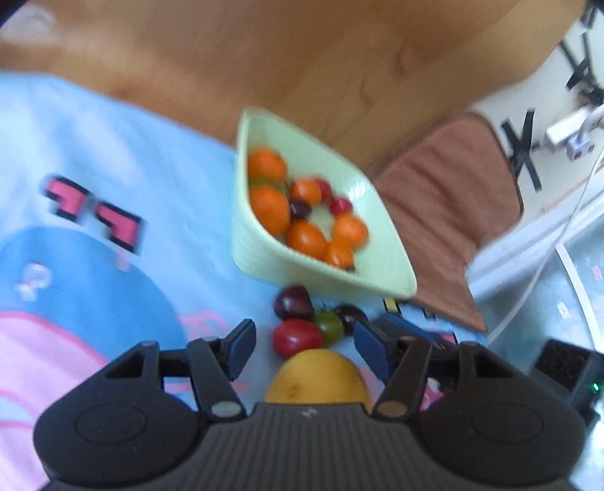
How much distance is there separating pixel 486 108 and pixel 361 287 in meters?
0.314

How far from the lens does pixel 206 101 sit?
0.805 ft

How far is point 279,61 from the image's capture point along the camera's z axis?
230mm

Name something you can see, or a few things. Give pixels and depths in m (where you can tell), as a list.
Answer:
- black box [566, 366]
- yellow fruit [318, 377]: 0.114 m
- red fruit [298, 337]: 0.160 m
- brown cushion [446, 211]: 0.424 m
- pale green bowl [381, 281]

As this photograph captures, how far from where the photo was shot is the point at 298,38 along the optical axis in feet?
0.685

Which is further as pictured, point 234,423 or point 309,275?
point 309,275

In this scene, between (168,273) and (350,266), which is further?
(350,266)

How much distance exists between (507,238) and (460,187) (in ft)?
0.984

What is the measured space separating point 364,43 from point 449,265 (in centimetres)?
42.2

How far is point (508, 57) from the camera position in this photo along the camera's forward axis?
7.50 inches

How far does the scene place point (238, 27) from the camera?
0.623 ft

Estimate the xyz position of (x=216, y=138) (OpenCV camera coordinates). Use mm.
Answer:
(-98, -127, 264)

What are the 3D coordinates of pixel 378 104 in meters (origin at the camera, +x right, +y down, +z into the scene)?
(0.080, -0.180, 0.284)

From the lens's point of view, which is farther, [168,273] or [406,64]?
[406,64]

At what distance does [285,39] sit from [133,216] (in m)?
0.212

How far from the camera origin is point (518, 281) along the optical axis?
0.527m

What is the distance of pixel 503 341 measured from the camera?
52.2cm

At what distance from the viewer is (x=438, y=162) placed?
342 mm
